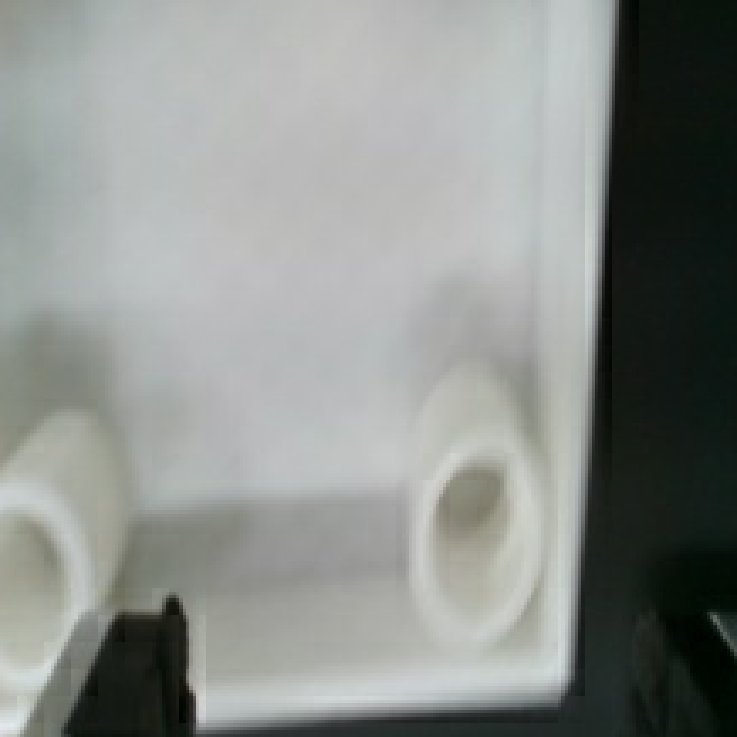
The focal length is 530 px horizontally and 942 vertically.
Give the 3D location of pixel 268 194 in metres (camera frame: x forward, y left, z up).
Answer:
(0.144, 0.027, 0.026)

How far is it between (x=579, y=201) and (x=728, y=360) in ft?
0.180

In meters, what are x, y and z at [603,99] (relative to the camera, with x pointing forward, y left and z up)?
(0.142, -0.063, 0.040)

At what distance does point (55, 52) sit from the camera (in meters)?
0.136

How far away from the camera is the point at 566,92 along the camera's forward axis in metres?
0.142

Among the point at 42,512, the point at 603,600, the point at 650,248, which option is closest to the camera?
the point at 42,512

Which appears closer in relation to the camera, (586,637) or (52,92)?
(52,92)

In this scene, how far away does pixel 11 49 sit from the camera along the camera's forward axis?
5.36 inches

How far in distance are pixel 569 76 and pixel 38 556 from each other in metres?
0.162

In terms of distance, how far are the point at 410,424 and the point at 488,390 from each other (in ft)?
0.077

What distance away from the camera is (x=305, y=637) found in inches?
6.11

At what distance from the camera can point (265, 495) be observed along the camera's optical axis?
0.160 meters

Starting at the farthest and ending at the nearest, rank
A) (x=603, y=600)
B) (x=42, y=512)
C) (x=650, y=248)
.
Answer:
1. (x=603, y=600)
2. (x=650, y=248)
3. (x=42, y=512)

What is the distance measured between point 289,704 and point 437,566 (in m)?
0.047

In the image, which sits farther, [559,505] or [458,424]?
[559,505]

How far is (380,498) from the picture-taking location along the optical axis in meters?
0.161

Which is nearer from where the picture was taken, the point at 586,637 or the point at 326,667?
the point at 326,667

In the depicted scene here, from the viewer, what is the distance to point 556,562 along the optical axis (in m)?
0.165

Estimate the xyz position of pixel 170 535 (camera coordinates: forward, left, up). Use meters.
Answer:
(0.163, 0.060, -0.029)

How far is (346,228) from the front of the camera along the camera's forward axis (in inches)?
5.77

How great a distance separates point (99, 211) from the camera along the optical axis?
0.473 ft

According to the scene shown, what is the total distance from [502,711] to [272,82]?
134 millimetres

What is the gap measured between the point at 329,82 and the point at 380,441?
0.193 ft
